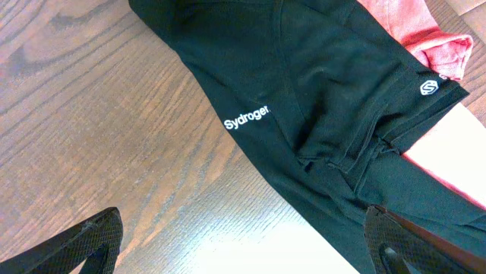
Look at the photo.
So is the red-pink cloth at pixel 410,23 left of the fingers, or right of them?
My answer: right.
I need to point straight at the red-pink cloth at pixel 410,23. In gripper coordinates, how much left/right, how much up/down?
The alignment correction needed for the red-pink cloth at pixel 410,23 in the gripper's own frame is 20.6 centimeters right and 7.3 centimeters up.
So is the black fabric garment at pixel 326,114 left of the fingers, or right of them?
My answer: right.
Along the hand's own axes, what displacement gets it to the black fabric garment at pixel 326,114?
Go 10.0 centimeters right, 2.6 centimeters down and 20.3 centimeters forward.
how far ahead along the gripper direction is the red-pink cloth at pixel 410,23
Estimated 25.9 centimeters.
